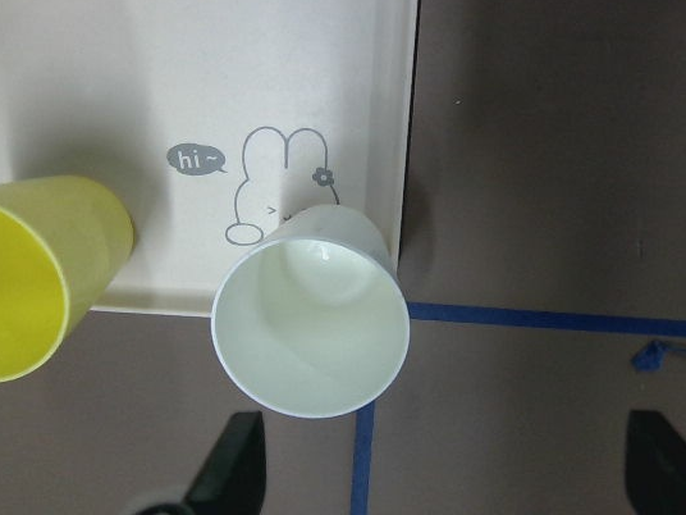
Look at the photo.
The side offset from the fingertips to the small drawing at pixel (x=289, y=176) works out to 7.1 centimeters to the left.
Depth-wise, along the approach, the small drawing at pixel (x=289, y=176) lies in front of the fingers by 14.5 centimeters.
